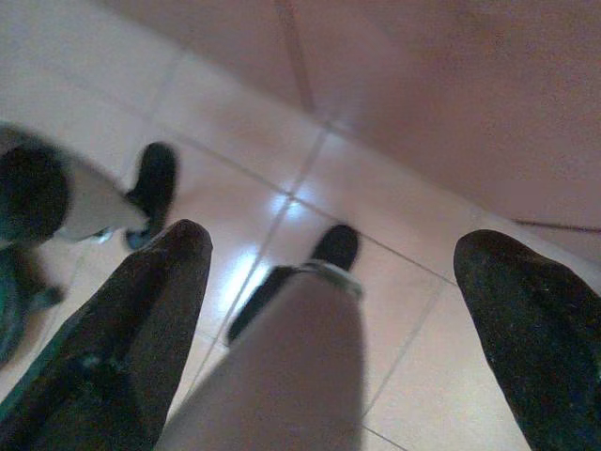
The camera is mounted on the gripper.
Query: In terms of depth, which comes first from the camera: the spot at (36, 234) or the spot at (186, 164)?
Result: The spot at (36, 234).
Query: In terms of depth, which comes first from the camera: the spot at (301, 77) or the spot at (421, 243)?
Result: The spot at (301, 77).
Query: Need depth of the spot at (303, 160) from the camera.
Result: About 0.653 m.
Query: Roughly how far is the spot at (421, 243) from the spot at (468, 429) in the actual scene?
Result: About 0.340 m.
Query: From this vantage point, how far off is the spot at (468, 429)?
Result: About 0.661 m.
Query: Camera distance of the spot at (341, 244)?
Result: About 0.643 m.
